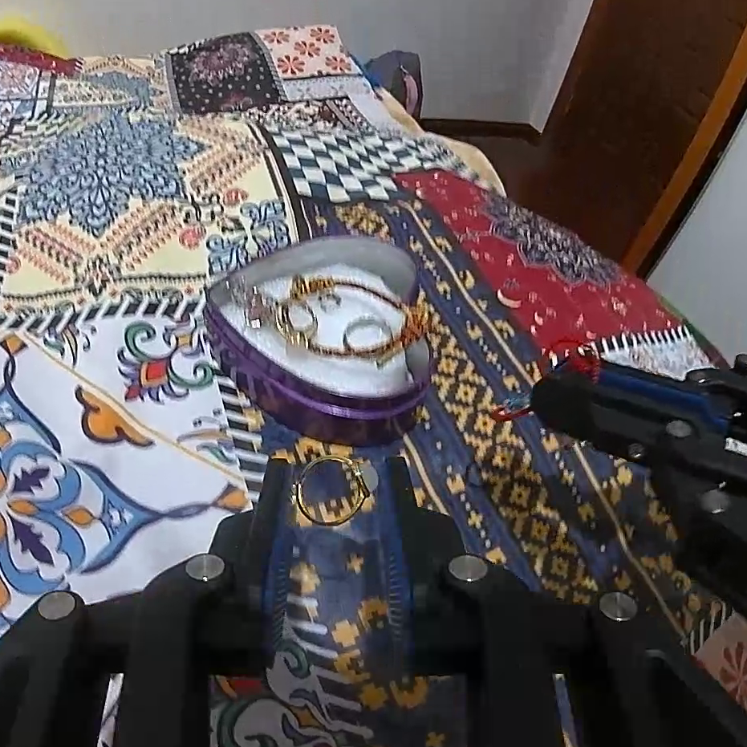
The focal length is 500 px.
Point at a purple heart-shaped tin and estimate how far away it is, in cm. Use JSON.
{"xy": [338, 408], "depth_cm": 18.2}
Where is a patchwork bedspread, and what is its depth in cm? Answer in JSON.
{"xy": [18, 395], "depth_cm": 17.0}
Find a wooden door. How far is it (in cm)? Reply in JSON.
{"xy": [700, 34], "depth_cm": 107.5}
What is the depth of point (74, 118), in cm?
39.6
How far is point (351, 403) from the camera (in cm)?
18.0
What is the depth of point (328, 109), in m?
0.586
